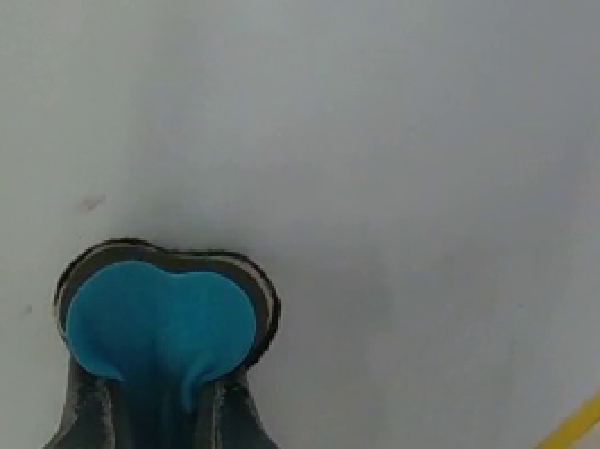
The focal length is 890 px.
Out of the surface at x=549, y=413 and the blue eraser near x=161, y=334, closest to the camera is the blue eraser near x=161, y=334.
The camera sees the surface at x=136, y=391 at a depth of 0.126m.
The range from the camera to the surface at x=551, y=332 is 0.202m.
